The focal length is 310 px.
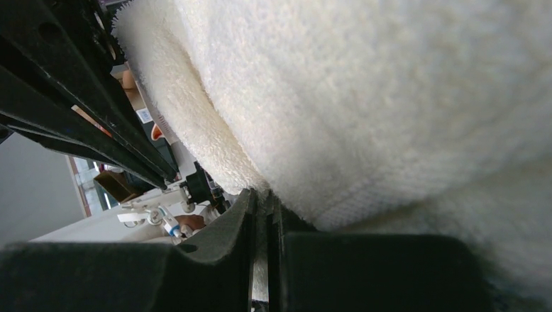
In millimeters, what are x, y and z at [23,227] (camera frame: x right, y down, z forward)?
(-2039, 582, 2508)

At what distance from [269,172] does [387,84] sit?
0.064 meters

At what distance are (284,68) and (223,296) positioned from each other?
0.218 feet

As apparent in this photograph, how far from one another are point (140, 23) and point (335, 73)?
115 millimetres

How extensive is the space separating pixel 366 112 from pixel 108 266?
2.39 inches

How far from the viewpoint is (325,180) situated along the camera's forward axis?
3.72 inches

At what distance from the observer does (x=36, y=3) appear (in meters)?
0.118

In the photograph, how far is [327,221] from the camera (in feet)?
0.328

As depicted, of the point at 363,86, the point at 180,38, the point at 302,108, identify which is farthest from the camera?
the point at 180,38

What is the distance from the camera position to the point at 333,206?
0.312 ft

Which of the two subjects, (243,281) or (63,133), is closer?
(243,281)

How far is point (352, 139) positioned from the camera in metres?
0.079

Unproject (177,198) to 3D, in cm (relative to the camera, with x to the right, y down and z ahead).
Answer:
(-34.5, 15.1, 109.0)

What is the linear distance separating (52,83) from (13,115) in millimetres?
19

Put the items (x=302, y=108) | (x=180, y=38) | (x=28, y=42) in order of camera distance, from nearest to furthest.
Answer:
(x=302, y=108) < (x=28, y=42) < (x=180, y=38)

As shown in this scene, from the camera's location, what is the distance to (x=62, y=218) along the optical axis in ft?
8.488

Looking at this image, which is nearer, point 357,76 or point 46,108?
point 357,76

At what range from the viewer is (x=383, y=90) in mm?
68

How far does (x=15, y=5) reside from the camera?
115mm

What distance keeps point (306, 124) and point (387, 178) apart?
0.102 feet

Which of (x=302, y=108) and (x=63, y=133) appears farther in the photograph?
(x=63, y=133)

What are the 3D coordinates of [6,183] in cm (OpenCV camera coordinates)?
(-219.8, 22.2, 252.9)

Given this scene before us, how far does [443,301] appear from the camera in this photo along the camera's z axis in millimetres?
30
